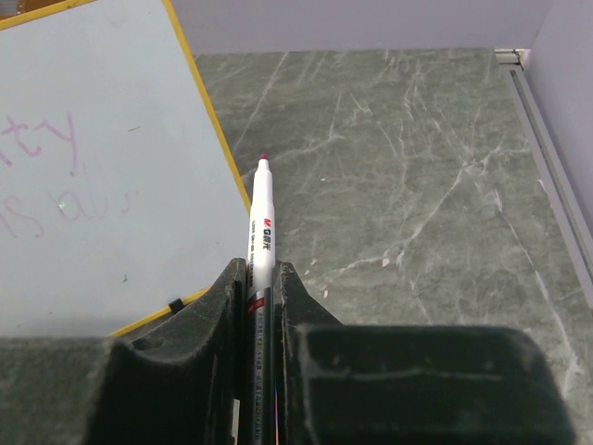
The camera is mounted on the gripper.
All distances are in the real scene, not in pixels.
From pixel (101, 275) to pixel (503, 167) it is forty-seven centimetres.
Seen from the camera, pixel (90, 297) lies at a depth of thirty-six centimetres.
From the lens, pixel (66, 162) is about thirty-three centimetres away.
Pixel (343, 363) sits three centimetres from the camera.
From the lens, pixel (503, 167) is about fifty-one centimetres away.
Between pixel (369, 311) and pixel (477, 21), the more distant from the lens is pixel (477, 21).
